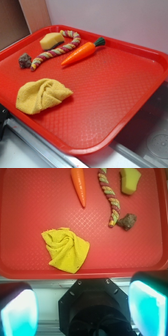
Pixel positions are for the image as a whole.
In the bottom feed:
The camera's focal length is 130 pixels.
In the real world, how wide is the yellow cloth near (65, 249)? 10.2 cm wide.
The small brown rock near (128, 220) width? 2.7 cm
how far between the small brown rock near (128, 220) and the sponge near (129, 180) About 8.9 cm, straight-line.
